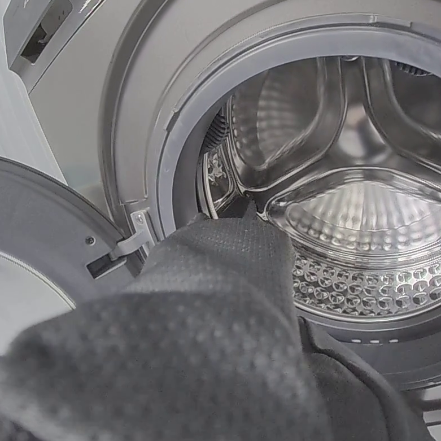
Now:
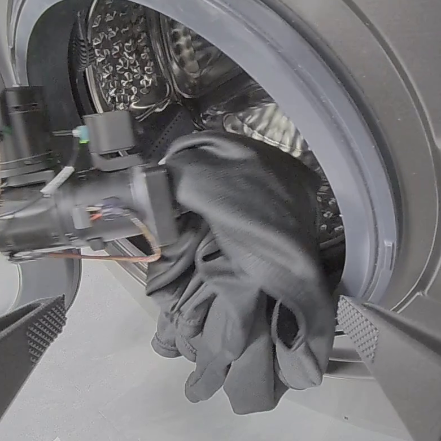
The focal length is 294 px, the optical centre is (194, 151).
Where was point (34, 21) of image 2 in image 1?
[240, 80]
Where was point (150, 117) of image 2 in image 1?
[219, 210]
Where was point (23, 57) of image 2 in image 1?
[192, 121]
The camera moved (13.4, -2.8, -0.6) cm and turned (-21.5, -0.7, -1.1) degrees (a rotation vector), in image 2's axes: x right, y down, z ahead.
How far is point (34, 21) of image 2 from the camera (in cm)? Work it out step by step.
Match in image 1: (240, 80)
Lens distortion: too large to triangulate
Depth by eye ≈ 16.2 cm
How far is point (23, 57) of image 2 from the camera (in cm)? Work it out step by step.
Match in image 1: (192, 121)
Lens distortion: too large to triangulate
Depth by eye ≈ 20.0 cm
